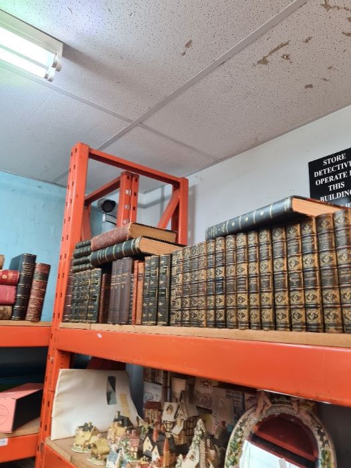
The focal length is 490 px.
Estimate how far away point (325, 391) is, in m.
0.73
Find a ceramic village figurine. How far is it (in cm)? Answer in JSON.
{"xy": [84, 437], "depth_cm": 128.2}
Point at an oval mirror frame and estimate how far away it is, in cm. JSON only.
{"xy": [275, 409], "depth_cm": 115.2}
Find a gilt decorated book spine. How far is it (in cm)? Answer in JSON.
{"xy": [329, 273], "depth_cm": 82.2}
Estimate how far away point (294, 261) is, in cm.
86.7
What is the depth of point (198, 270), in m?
1.03
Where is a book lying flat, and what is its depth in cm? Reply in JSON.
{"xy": [271, 215], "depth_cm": 88.7}
